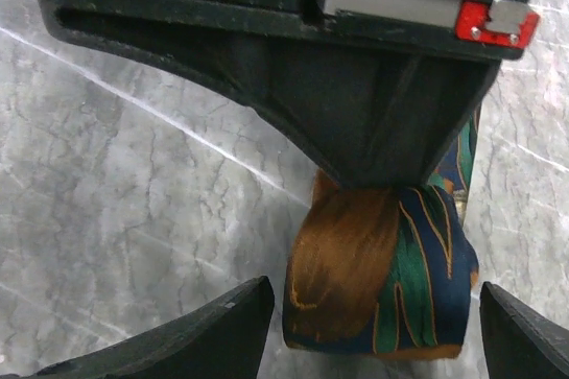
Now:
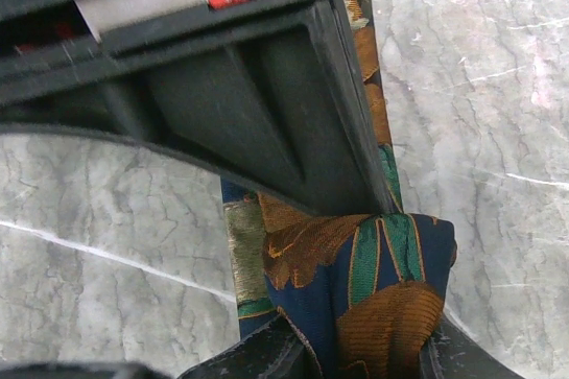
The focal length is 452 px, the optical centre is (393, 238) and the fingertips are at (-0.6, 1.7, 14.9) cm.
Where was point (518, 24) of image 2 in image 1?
[543, 39]
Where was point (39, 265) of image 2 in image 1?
[73, 99]
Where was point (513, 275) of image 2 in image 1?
[510, 222]
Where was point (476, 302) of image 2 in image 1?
[479, 235]
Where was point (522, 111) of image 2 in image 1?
[536, 102]
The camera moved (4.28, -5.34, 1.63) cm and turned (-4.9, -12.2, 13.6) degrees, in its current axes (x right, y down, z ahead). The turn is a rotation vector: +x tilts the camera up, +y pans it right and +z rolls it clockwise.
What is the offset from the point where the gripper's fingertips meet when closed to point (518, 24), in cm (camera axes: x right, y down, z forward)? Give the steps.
In image 1: (543, 39)
Lens distortion: small
Without the rotation = (543, 39) rotated by (4.9, 12.2, -13.6) degrees = (603, -77)
Shift in y = -77 - 24 = -101 px
Pixels from centre = -77 - 238 = -315 px
Depth = (focal length · move down - pixels from centre · move ahead) / shift = (452 · (-5.34) - (-315) · 1.63) / (-101) = (-2413.68 - (-513.45)) / (-101) = -1900.23 / (-101) = 18.8 cm
Right of the camera = (x - centre x) · depth / focal length = (518 - 393) · 18.8 / 452 = 5.2 cm
Down from the camera = (y - centre y) · depth / focal length = (24 - 238) · 18.8 / 452 = -8.9 cm
From the fingertips = (right, down, depth) - fingertips = (5.2, -8.9, 18.8) - (-0.6, 1.7, 14.9) = (5.8, -10.6, 3.9) cm
Between the fingers? no
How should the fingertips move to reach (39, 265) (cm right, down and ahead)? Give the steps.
In image 1: (73, 99)
Lens distortion: small
Without the rotation = (73, 99) rotated by (4.9, 12.2, -13.6) degrees = (170, 137)
Shift in x = 170 - 39 = 131 px
Pixels from centre = 170 - 393 = -223 px
Depth = (focal length · move right - pixels from centre · move ahead) / shift = (452 · 4.28 - (-223) · 1.63) / 131 = (1934.56 - (-363.49)) / 131 = 2298.05 / 131 = 17.5 cm
Right of the camera ≈ -13.9 cm
Down from the camera ≈ 1.1 cm
From the fingertips = (right, down, depth) - fingertips = (-13.9, 1.1, 17.5) - (-0.6, 1.7, 14.9) = (-13.3, -0.6, 2.6) cm
Between the fingers? no
